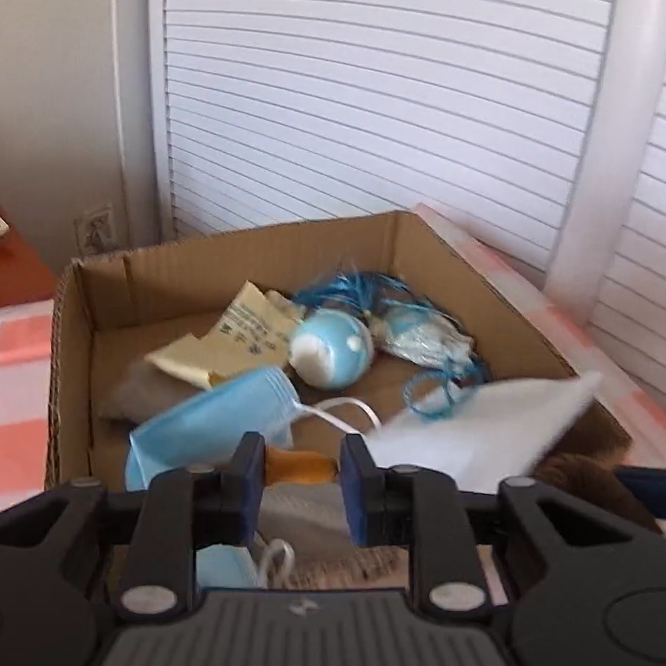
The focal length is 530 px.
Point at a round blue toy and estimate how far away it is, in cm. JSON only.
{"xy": [331, 348], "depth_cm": 29.2}
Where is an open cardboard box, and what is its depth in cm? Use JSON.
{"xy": [239, 242], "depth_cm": 35.8}
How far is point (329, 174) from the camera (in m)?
0.65
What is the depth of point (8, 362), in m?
0.34
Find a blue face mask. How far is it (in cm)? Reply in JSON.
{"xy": [211, 433], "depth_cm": 24.3}
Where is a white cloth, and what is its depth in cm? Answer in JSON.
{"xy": [479, 426], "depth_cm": 22.1}
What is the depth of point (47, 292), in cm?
51.2
